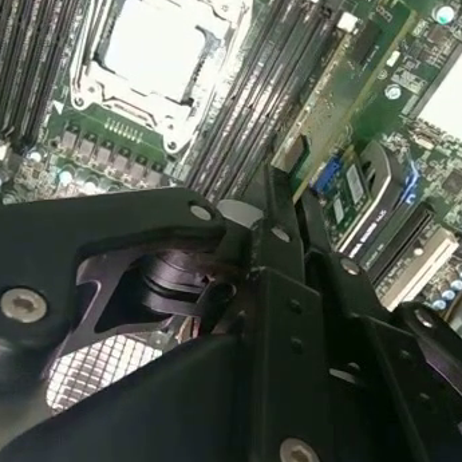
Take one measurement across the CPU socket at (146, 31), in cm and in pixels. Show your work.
Actual size ~ 7.8 cm
Endpoints: (89, 4), (231, 72)
Size in pixels = sqrt((231 - 89)**2 + (72 - 4)**2) = 157 px
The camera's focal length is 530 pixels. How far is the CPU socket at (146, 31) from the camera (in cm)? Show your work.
Depth = focal length * actual size / size in pixels = 530 * 7.8 / 157 = 26.3 cm
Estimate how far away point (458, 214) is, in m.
0.32
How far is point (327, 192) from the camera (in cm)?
29.1
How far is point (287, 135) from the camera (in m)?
0.29
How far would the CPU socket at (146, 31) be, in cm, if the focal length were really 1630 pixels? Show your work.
Depth = focal length * actual size / size in pixels = 1630 * 7.8 / 157 = 81.0 cm
